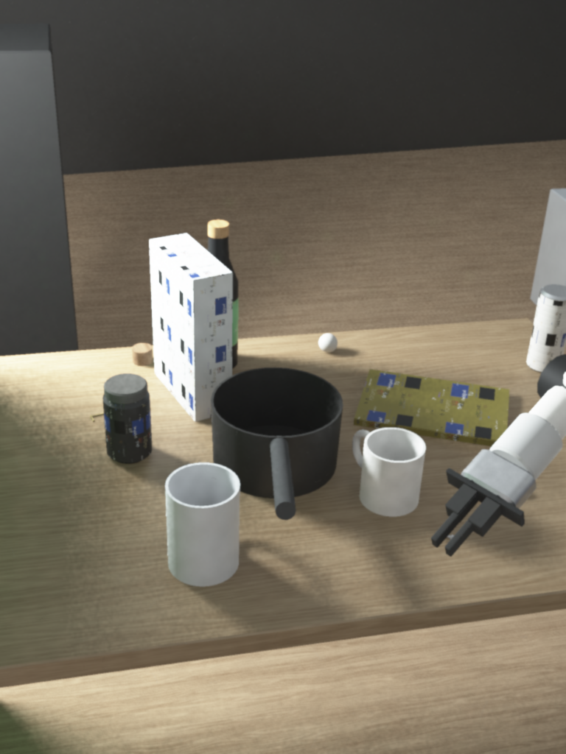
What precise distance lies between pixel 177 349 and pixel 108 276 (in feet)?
7.582

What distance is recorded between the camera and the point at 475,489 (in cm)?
101.9

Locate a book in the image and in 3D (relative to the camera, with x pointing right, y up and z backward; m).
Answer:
(433, 407), at (0.219, -0.044, -1.375)

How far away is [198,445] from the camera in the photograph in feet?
4.240

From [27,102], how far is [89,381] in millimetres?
874

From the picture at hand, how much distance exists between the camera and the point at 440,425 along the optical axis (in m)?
1.333

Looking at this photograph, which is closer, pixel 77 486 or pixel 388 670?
pixel 77 486

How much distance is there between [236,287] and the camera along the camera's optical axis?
1.412 metres

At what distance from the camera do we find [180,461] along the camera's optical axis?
49.56 inches

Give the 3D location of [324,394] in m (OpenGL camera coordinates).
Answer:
(0.056, -0.023, -1.273)

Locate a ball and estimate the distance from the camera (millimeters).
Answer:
[328,342], 1508 millimeters

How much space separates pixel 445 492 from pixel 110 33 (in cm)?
363.7

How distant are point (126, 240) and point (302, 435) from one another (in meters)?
2.867

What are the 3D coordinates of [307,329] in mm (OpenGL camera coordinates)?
(85, 163, -3250)

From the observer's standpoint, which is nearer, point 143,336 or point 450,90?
point 143,336

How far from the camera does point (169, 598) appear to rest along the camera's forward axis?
103.9 cm

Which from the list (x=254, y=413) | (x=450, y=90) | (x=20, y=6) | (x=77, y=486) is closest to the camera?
(x=77, y=486)

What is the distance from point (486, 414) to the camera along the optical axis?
4.469 ft

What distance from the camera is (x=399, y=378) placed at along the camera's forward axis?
144.4 centimetres
